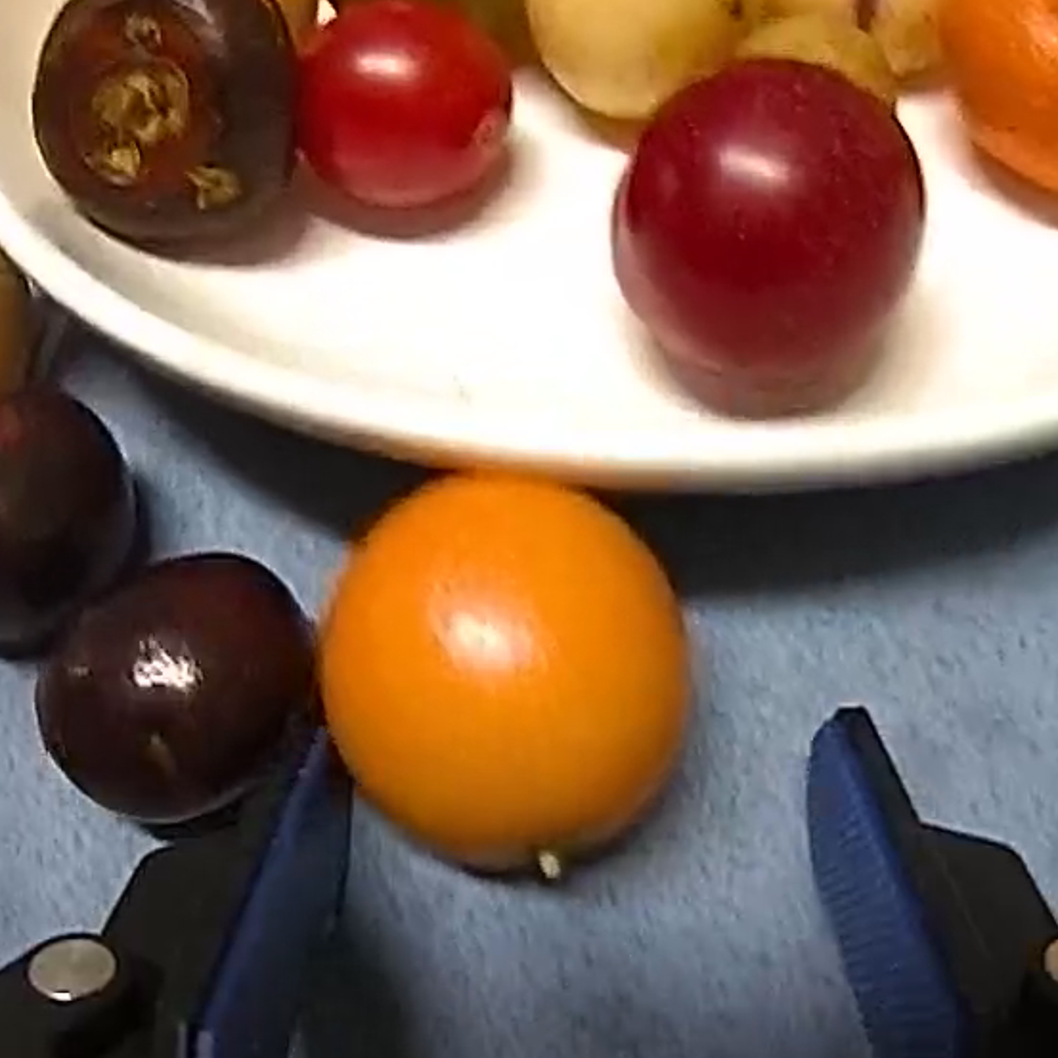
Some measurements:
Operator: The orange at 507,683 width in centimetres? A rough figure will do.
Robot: 4 cm
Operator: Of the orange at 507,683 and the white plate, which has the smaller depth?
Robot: Pretty sure it's the orange.
